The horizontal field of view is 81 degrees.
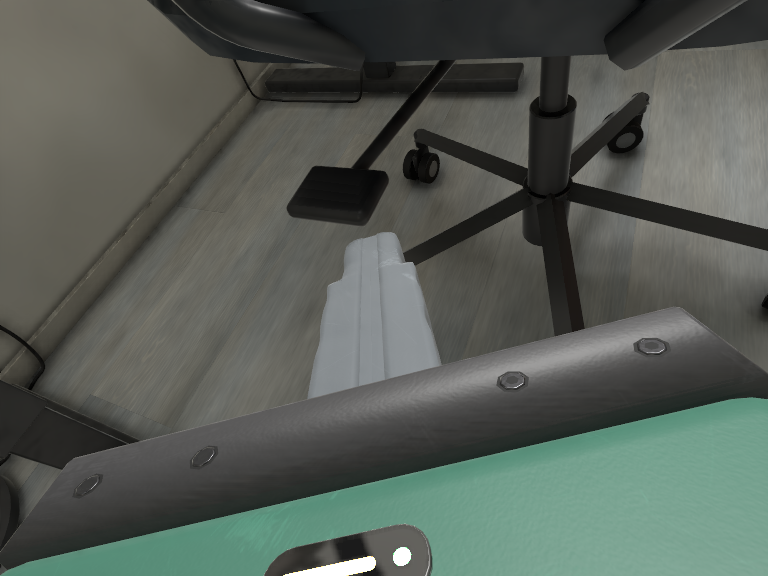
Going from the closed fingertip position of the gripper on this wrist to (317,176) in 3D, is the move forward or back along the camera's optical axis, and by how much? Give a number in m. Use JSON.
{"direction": "forward", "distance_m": 0.117}

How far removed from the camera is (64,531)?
66mm

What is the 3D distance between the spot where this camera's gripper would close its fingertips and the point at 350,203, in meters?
0.104

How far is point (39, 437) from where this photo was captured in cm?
46.9

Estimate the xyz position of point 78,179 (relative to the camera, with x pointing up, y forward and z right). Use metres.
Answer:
(0.200, 0.825, -0.564)

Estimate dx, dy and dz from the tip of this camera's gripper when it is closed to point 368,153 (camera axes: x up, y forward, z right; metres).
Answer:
(0.080, 0.117, -0.008)

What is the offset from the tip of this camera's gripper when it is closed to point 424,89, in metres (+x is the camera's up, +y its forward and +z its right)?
(0.132, 0.136, 0.032)

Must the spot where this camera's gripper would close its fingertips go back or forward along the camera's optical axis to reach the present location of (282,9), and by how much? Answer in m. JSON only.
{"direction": "forward", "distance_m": 0.032}

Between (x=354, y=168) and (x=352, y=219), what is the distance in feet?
0.147

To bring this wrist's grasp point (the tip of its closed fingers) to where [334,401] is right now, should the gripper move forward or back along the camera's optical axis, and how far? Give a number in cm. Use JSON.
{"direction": "back", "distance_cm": 11.0}

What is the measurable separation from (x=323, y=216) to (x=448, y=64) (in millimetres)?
156

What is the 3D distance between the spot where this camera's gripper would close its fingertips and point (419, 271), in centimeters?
55.2

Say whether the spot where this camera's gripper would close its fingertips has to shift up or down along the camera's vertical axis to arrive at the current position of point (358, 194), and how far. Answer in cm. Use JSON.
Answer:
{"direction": "up", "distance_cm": 4.8}

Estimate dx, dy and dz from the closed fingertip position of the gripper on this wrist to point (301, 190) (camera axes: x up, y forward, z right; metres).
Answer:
(0.054, 0.112, -0.052)

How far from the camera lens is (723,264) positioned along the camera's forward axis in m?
0.615

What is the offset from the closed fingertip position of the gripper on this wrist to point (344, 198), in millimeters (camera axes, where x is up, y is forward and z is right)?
(46, 97, -22)

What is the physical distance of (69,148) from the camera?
31.60 inches

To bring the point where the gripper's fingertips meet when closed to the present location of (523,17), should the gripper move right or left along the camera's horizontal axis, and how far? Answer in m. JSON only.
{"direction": "right", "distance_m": 0.061}

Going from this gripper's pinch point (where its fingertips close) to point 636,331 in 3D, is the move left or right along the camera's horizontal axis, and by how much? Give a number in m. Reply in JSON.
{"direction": "right", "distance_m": 0.042}

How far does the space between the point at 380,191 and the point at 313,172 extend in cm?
5.3
